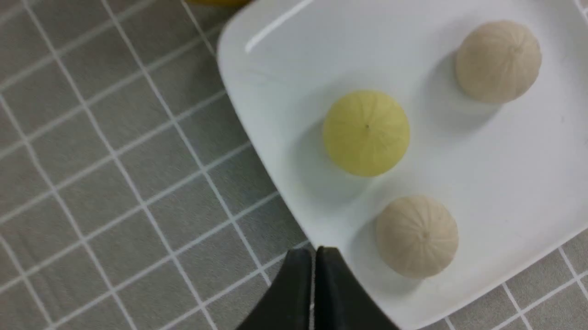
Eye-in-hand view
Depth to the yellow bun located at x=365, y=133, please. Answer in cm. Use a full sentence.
The z-distance from the camera to the yellow bun located at x=365, y=133 is 25.2 cm.

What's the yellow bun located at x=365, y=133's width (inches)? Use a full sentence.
The width across the yellow bun located at x=365, y=133 works out to 2.1 in.

